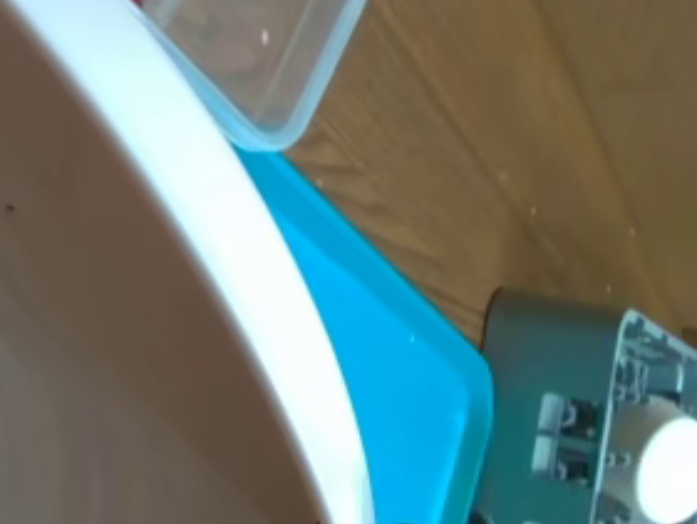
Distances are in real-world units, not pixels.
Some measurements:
(1) I'd like to know the distance between the point at (385, 197) and the point at (368, 239).
Solution: Best guess: 0.03 metres.
(2) Range to the point at (385, 197)?
Solution: Depth: 0.49 metres.
(3) Report the depth value at the point at (584, 185).
Solution: Approximately 0.79 metres.
(4) Distance from camera: which is greater, the point at (532, 438) or the point at (688, 455)?
Solution: That's the point at (688, 455).
(5) How far into the scene is the point at (368, 239), counting from the camera?
Solution: Its depth is about 0.47 metres.
(6) Answer this for the image: the point at (284, 187) closer to the camera than the point at (472, 443)?
Solution: Yes
